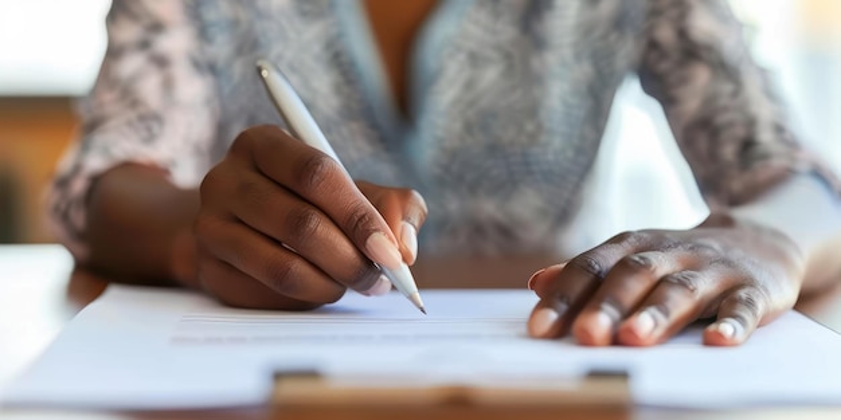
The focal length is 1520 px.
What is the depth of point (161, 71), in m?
0.976
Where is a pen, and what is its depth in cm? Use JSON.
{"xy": [319, 142], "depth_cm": 67.2}
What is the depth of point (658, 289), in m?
0.610
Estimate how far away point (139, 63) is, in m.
0.968
